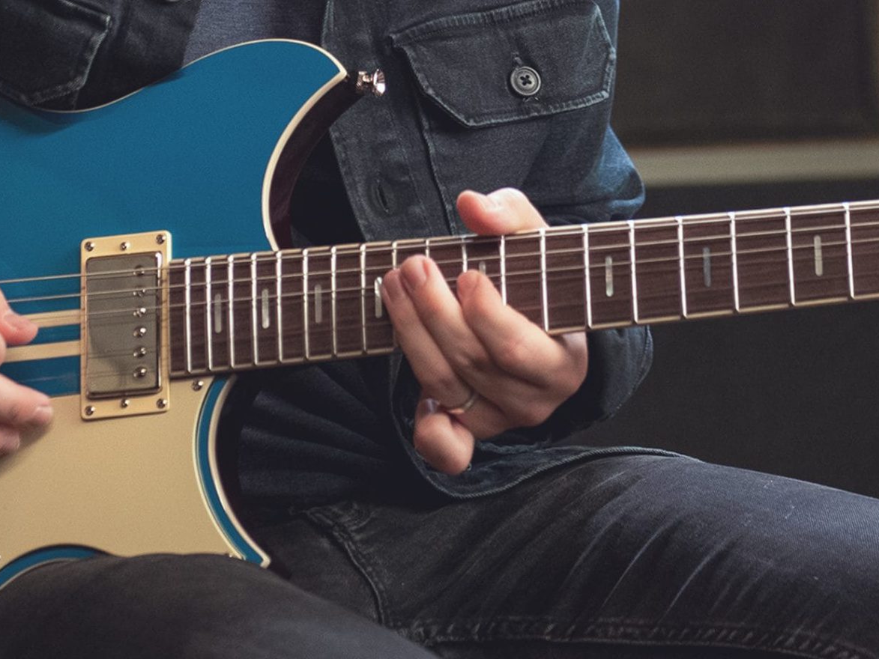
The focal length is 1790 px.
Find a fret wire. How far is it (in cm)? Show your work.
Pixel: (186, 311)
Endpoints: (186, 259), (189, 372)
Span in pixels = √((189 − 186)² + (372 − 259)²) = 113 px
True span ≈ 5.4 cm
Depth = focal length × true span / span in pixels = 1790 × 5.4 / 113 = 85.5 cm
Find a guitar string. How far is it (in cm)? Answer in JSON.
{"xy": [388, 349], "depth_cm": 85.2}
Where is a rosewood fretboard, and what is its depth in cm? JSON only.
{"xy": [651, 266], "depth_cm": 83.2}
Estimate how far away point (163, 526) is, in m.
0.832
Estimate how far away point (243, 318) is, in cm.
85.3
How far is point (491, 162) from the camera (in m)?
1.007
